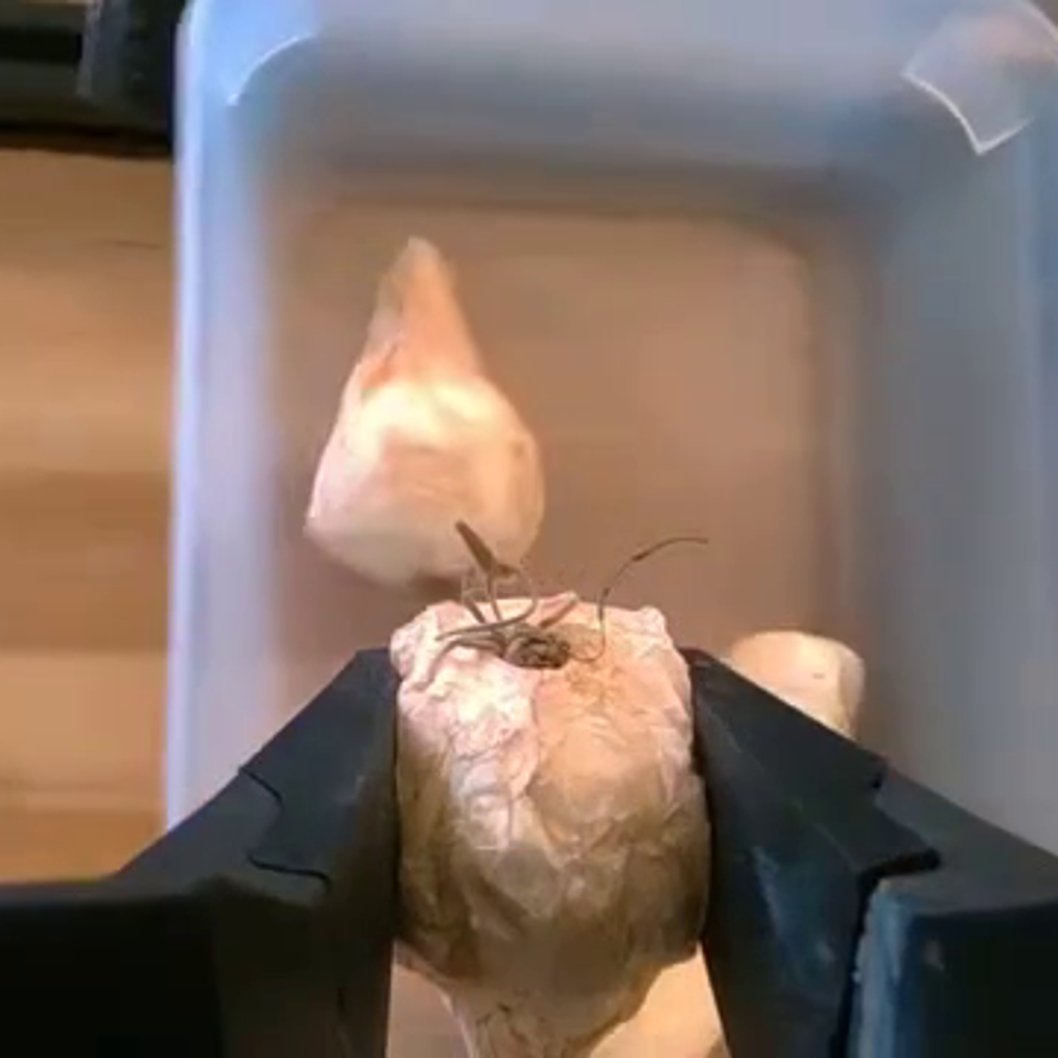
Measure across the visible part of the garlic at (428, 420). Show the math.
Actual span ≈ 3.4 cm
Edges: (346, 392), (538, 459)
Apparent span = sqrt((538 - 346)^2 + (459 - 392)^2) = 203 px
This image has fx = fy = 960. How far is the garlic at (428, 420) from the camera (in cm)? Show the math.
Distance from the camera = focal length * actual span / apparent span = 960 * 3.4 / 203 = 16.1 cm
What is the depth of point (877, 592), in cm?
18.7
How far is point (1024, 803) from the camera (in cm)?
14.7
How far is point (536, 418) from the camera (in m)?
0.19
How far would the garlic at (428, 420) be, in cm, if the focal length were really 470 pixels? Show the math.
Distance from the camera = focal length * actual span / apparent span = 470 * 3.4 / 203 = 7.9 cm
